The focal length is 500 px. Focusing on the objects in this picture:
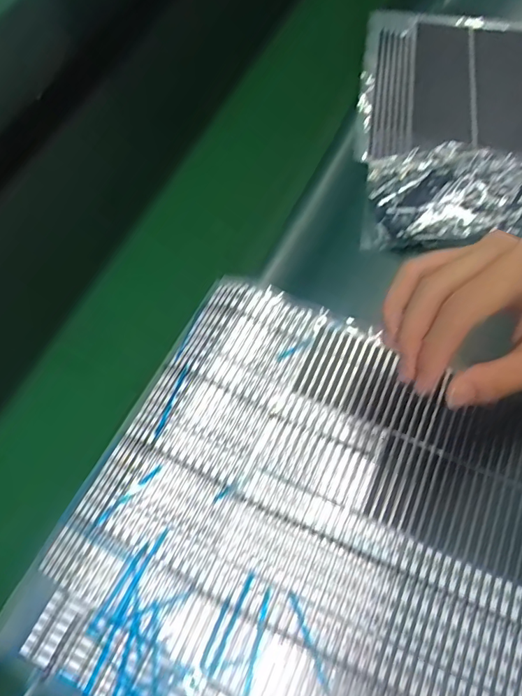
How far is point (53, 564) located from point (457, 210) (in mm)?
413

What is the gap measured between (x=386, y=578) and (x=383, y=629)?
29 mm

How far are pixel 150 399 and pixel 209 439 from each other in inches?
2.33

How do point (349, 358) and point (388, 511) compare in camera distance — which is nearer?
point (388, 511)

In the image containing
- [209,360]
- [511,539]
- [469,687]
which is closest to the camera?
[469,687]

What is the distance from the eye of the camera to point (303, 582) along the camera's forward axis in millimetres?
320

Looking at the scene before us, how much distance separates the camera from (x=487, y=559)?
12.71 inches

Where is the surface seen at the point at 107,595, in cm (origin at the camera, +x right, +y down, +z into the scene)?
(-9.8, 15.8, 32.3)

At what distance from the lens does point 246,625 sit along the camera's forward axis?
0.310m

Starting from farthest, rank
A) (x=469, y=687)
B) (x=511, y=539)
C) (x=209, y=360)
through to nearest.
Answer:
(x=209, y=360) → (x=511, y=539) → (x=469, y=687)

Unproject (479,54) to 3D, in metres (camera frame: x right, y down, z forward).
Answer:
(0.259, -0.347, 0.585)

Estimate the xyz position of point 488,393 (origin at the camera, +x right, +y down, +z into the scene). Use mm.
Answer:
(121, 24, 264)

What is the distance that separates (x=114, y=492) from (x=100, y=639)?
3.50 inches

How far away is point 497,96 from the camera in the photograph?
2.073 feet

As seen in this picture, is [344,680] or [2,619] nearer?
[344,680]

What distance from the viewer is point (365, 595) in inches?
12.37

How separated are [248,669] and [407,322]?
226mm

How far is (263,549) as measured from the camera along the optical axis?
33.0 centimetres

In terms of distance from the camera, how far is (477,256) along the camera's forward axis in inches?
10.45

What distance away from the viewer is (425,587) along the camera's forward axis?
1.037 ft

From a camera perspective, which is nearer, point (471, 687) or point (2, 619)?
point (471, 687)

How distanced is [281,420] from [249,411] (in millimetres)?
26

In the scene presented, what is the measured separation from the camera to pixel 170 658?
30.5cm
